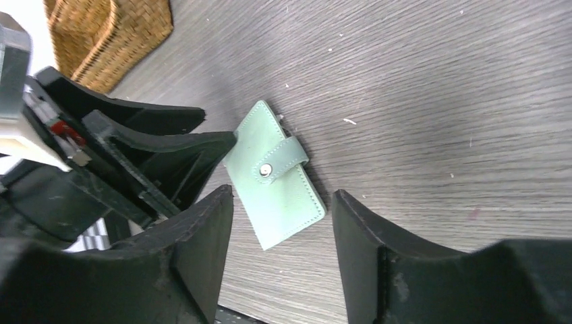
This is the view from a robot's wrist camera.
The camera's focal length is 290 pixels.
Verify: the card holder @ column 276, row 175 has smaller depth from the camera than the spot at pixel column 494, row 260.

no

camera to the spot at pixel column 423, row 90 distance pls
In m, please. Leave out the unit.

0.164

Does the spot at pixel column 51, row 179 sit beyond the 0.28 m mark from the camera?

no

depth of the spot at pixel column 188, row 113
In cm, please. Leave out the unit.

25.9

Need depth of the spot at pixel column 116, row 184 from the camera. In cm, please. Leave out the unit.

17.9

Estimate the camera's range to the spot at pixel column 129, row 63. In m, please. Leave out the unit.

0.370

